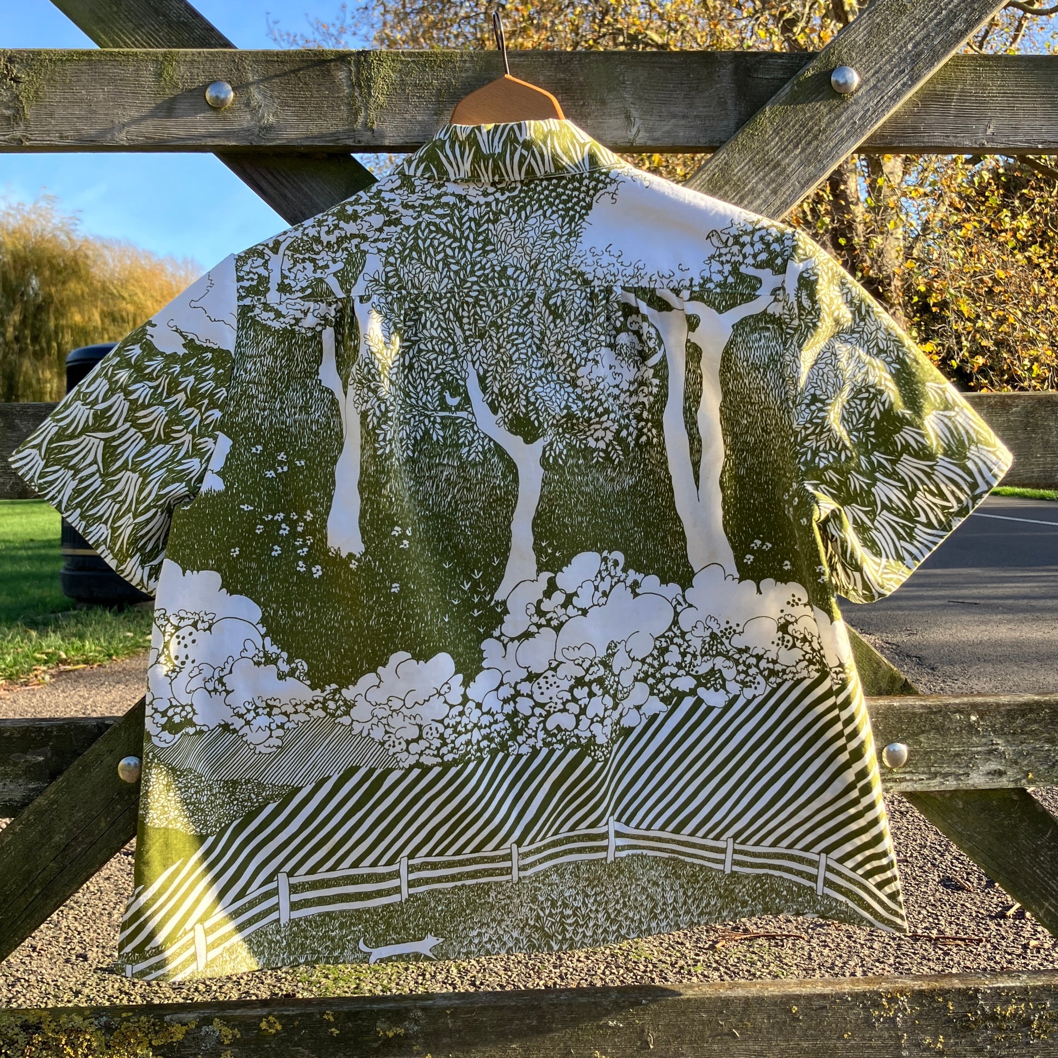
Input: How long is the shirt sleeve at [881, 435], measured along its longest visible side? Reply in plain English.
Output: Maybe 28.1 centimetres.
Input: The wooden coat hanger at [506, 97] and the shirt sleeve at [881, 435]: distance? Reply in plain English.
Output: Around 43.9 centimetres, point to point.
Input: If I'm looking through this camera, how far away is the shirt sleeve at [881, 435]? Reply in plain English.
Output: Approximately 110.2 centimetres.
